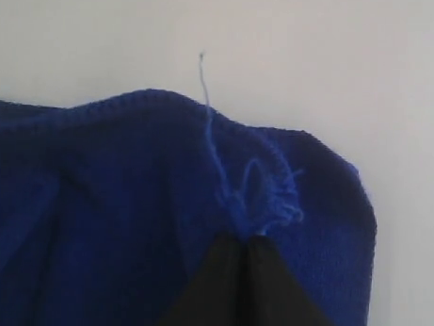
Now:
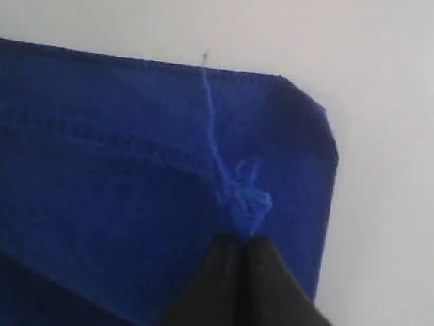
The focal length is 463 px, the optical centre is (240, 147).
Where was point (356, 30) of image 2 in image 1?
[388, 72]
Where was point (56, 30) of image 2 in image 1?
[59, 86]
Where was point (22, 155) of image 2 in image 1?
[17, 229]
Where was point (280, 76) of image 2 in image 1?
[303, 131]
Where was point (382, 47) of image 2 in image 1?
[420, 90]
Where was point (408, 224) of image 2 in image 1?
out of view
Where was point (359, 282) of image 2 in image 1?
out of view
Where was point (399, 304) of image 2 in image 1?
out of view
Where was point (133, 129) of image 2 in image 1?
[140, 194]
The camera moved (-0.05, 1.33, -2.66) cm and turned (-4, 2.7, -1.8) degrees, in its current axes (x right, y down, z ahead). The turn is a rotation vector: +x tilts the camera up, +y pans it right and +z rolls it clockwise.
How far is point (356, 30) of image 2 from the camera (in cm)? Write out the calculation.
Same point in image 1: (388, 72)
Lens distortion: small
With the camera's turn undone = (388, 72) rotated by (4, -2.7, 1.8) degrees = (369, 44)
Disparity in y = 44 - 30 = 14 px
Pixels from centre = 44 - 147 = -103 px
Depth = (focal length * move down - pixels from centre * move ahead) / disparity = (463 * 1.33 - (-103) * (-2.66)) / 14 = (615.79 - 273.98) / 14 = 341.81 / 14 = 24.4 cm
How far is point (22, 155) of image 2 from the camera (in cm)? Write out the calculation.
Same point in image 1: (17, 229)
Lens distortion: small
With the camera's turn undone = (17, 229) rotated by (4, -2.7, 1.8) degrees = (-10, 190)
Disparity in y = 190 - 155 = 35 px
Pixels from centre = 190 - 147 = 43 px
Depth = (focal length * move down - pixels from centre * move ahead) / disparity = (463 * 1.33 - 43 * (-2.66)) / 35 = (615.79 - (-114.38)) / 35 = 730.17 / 35 = 20.9 cm
